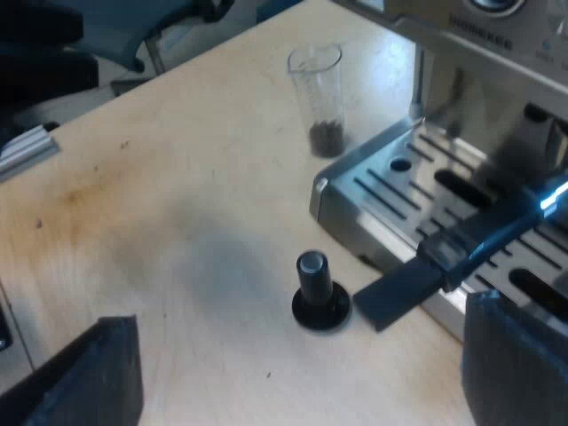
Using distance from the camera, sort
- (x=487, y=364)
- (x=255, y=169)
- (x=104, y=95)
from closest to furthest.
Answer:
(x=487, y=364) → (x=255, y=169) → (x=104, y=95)

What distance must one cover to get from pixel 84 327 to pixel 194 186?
0.611 ft

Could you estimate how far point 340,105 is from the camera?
21.74 inches

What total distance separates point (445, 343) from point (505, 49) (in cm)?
25.4

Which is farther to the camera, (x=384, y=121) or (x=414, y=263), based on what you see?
(x=384, y=121)

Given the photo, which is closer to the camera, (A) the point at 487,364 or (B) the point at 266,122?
(A) the point at 487,364

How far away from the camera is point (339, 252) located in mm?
503

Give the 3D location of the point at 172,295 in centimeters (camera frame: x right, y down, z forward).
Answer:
(-11.0, 6.7, 50.3)

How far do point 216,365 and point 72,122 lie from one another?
42.4 cm

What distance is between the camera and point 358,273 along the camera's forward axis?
0.48 meters

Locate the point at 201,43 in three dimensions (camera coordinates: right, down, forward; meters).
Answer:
(-0.346, -0.683, 2.077)

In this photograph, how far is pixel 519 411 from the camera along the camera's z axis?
0.09m

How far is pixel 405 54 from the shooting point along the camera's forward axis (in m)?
0.69

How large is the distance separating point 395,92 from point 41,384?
613mm

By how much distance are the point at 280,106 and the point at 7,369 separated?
1.319 ft

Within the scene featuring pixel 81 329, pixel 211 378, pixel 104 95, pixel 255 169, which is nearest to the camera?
pixel 211 378

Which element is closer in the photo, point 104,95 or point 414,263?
point 414,263

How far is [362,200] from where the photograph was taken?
0.47m

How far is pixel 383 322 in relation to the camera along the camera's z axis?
0.902ft

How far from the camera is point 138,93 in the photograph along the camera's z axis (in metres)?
0.73

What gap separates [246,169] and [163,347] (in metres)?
0.22

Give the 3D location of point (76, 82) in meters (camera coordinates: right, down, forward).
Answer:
(-0.142, -0.092, 0.360)

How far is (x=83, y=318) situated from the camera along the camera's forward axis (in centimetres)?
50.1
